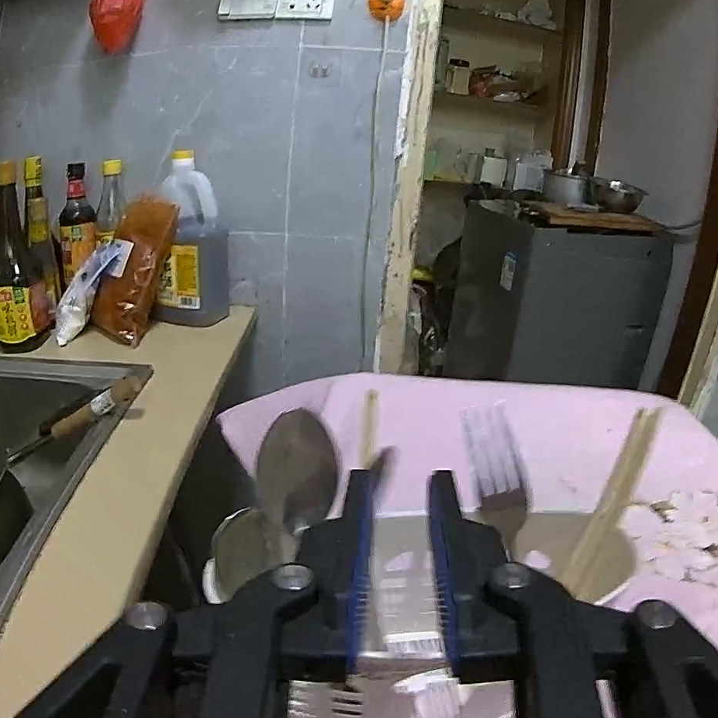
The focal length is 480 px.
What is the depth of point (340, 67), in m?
0.60
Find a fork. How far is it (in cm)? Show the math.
Location: (486, 431)
Opposite edges: (476, 486), (526, 476)
Span in the image = √((526 - 476)² + (486 - 476)²) = 51 px
Real span ≈ 2.4 cm
Distance = focal length × real span / span in the image = 480 × 2.4 / 51 = 22.6 cm
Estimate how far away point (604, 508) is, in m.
0.21
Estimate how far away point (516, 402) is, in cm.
51.4
